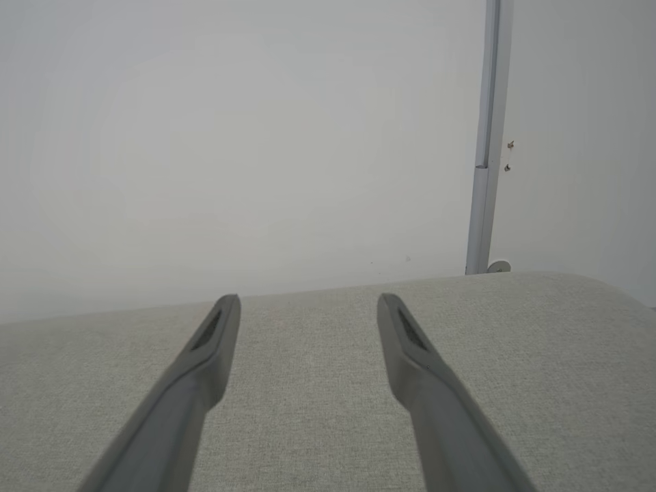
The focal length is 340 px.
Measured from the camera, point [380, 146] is 529 millimeters away.
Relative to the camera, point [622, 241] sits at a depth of 643 millimeters.
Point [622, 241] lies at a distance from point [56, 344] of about 925 millimeters.
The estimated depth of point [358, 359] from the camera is 320 millimeters.
